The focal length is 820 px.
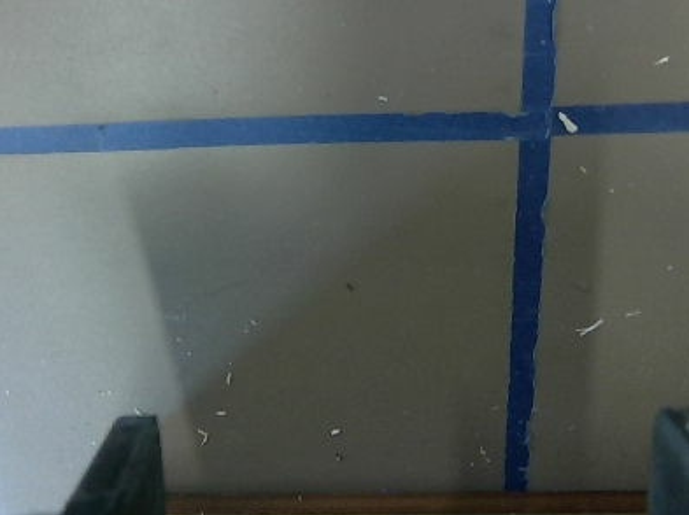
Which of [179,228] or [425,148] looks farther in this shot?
[179,228]

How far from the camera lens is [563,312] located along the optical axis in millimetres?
289

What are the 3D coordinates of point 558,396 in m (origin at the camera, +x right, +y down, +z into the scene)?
(0.080, 0.052, 0.309)

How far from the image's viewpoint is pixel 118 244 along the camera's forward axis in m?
0.292

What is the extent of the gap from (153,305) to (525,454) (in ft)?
0.509

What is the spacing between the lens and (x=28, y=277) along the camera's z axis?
0.996ft

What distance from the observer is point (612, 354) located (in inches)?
11.69

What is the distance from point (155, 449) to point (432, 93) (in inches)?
5.88

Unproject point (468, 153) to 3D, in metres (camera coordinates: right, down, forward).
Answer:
(0.040, -0.033, 0.261)

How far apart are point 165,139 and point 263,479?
15.5 cm

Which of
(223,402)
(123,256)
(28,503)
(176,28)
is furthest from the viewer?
(28,503)

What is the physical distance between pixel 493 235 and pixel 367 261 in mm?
44

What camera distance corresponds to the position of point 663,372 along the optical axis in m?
0.299

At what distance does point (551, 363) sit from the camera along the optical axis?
0.301 meters

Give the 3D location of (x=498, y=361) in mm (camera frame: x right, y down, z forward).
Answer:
(57, 38, 303)

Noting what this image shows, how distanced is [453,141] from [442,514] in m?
0.156

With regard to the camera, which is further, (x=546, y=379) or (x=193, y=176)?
(x=546, y=379)

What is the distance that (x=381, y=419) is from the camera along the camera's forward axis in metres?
0.323

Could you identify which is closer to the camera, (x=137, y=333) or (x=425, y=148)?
(x=425, y=148)

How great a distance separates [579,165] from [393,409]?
0.394 feet

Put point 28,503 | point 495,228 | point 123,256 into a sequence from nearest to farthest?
point 495,228
point 123,256
point 28,503

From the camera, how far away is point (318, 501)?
13.48 inches

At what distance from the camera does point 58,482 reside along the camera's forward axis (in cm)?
35.9
